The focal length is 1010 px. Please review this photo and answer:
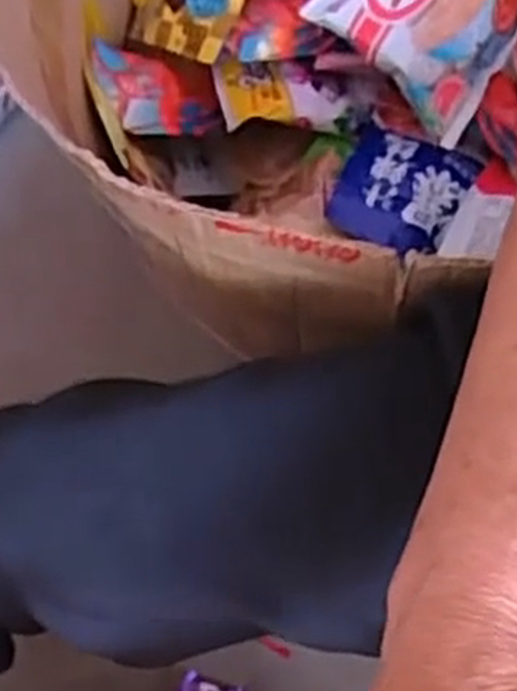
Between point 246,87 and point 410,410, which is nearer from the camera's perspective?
point 410,410

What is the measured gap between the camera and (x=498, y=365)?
31.8 centimetres

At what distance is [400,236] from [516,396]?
35.2cm

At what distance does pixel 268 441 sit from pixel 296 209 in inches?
11.04

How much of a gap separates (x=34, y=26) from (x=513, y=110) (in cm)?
29.8

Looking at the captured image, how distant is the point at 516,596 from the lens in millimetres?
277

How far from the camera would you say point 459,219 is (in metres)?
0.65

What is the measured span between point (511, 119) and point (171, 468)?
399 mm

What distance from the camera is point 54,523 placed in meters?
0.37

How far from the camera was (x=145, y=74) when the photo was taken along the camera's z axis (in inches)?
27.55

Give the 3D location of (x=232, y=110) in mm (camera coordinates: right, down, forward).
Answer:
(-15, -144, 660)

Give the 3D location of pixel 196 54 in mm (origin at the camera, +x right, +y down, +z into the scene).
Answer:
(-39, -187, 692)

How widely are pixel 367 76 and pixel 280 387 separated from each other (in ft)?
1.14

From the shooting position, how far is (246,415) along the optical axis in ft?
1.26

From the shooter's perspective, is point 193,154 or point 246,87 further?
point 193,154

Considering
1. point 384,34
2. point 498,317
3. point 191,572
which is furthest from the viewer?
point 384,34

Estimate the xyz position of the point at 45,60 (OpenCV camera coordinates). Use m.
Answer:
(-0.118, -0.158, 0.602)

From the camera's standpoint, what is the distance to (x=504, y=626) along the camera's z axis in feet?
0.90

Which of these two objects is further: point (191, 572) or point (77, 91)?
point (77, 91)

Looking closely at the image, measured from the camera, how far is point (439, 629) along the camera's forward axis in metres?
0.28

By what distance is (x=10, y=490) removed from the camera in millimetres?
374

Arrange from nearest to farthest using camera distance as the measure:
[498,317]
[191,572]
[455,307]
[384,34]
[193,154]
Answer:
[498,317]
[191,572]
[455,307]
[384,34]
[193,154]

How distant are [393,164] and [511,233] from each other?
0.32 meters
